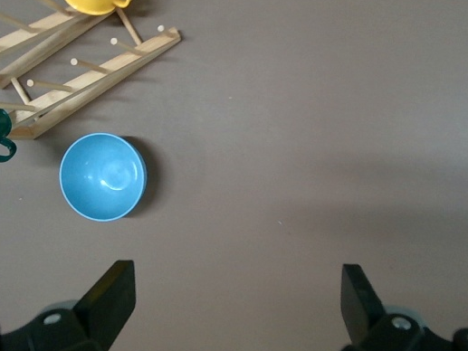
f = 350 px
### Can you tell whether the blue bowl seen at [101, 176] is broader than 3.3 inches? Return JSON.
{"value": true}

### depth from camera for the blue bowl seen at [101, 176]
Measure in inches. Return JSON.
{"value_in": 22.2}

